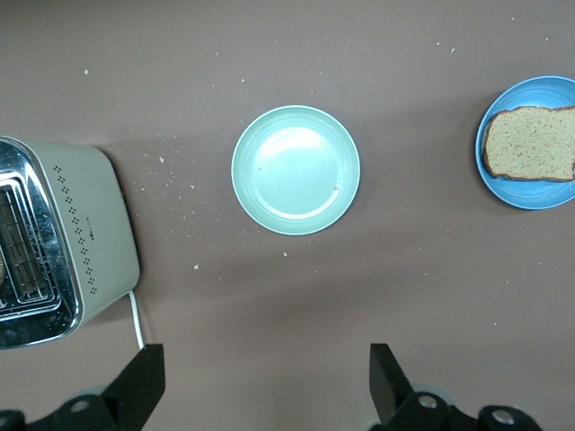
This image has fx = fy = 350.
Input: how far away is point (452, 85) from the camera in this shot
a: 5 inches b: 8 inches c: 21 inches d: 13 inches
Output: c
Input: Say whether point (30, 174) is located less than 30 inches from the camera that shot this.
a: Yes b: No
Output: a
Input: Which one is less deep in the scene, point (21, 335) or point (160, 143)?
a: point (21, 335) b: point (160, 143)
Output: a
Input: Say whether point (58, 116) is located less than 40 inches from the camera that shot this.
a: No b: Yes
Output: b
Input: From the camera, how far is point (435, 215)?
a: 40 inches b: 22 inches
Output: b
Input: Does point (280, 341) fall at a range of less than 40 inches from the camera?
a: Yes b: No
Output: a
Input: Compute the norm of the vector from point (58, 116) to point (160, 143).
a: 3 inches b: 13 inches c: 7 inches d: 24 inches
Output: c
